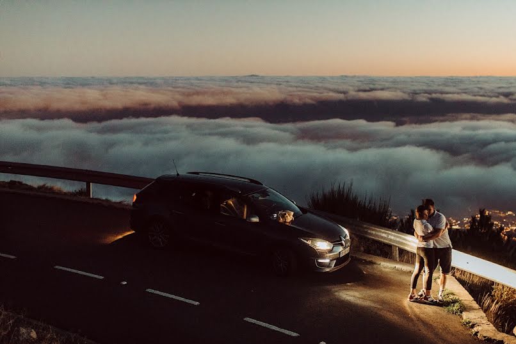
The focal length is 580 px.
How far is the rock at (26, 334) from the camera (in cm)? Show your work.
Endpoints: (18, 333), (36, 333)
Actual size ≈ 22.3 cm
Size in pixels = 36 - 18 = 18 px
Distance from the camera = focal length * actual size / size in pixels = 580 * 22.3 / 18 = 718.6 cm
